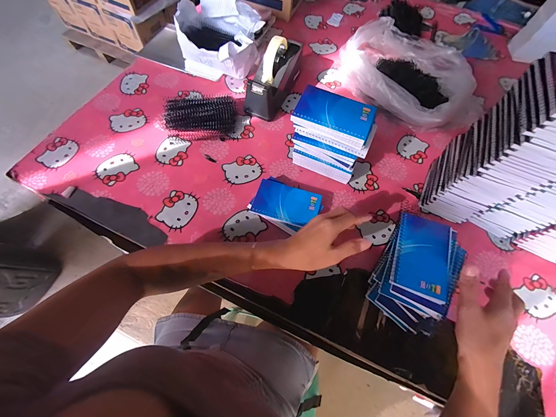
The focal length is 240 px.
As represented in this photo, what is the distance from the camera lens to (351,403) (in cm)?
114.0

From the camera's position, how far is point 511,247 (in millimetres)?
509

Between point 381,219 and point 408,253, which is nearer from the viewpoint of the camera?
point 408,253

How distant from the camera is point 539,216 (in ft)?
1.428

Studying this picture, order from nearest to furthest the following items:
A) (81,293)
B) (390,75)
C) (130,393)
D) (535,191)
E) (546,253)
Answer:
(130,393) < (81,293) < (535,191) < (546,253) < (390,75)

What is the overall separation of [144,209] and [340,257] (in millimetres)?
399

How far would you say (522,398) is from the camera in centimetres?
39.9

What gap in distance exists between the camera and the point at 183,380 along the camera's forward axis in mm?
268

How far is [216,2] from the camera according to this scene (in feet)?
2.147

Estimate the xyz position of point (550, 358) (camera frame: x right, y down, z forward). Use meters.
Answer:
(0.478, 0.263, 0.427)

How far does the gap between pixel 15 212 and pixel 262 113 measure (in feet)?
5.715

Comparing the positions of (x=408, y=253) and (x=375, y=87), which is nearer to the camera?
(x=408, y=253)

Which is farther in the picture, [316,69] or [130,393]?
[316,69]

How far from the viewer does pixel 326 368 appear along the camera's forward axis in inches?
45.81

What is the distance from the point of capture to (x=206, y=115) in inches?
22.33

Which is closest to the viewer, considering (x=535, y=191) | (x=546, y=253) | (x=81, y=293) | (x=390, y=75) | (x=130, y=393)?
(x=130, y=393)

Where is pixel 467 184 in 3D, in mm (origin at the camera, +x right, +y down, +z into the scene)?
(329, -42, 423)

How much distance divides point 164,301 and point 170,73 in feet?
3.585

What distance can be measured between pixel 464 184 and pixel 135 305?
1417mm

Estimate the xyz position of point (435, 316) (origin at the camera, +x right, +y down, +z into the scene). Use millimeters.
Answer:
(238, 164, 369)

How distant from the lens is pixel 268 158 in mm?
575

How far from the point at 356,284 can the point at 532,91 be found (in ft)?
1.262

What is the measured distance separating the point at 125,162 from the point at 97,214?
0.433ft
